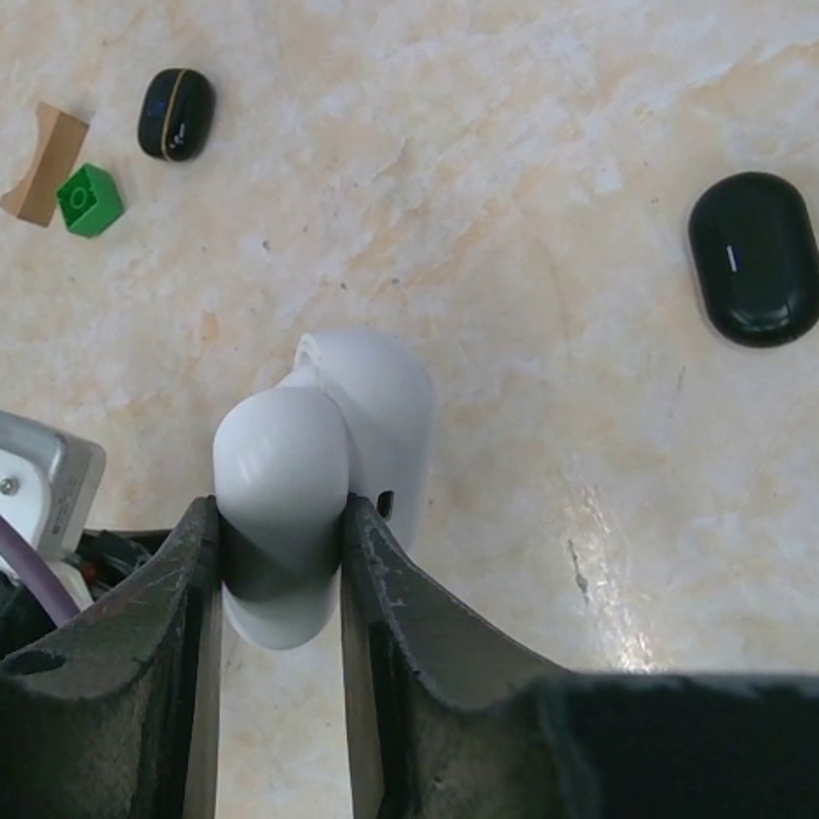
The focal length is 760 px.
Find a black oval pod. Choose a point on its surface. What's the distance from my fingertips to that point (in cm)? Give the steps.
Where the fingertips would meet: pixel (288, 510), depth: about 14.9 cm
Black oval pod: pixel (751, 239), depth: about 27.5 cm
Ahead = object depth - fingertip depth = 27.5 - 14.9 = 12.6 cm
Right of the fingertips: about 16.7 cm
Down from the fingertips: about -8.2 cm
Distance = sqrt(ahead^2 + right^2 + down^2) = sqrt(12.6^2 + 16.7^2 + (-8.2)^2) = 22.5 cm
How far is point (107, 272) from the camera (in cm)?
48.2
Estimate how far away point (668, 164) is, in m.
0.314
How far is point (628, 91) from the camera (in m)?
0.324
